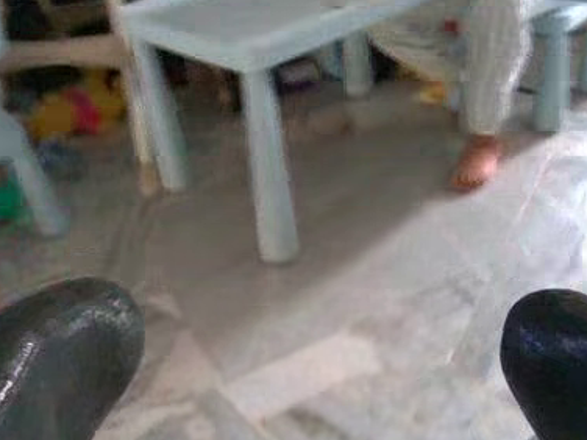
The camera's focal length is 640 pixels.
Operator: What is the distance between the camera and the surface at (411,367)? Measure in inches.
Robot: 42.1 inches
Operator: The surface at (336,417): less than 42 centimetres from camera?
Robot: no
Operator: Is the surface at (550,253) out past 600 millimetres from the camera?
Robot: yes
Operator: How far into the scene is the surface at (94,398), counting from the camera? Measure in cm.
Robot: 8.6 centimetres
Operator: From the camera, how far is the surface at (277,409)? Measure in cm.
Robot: 102.8 centimetres
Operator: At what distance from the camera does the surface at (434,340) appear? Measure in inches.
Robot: 43.7 inches
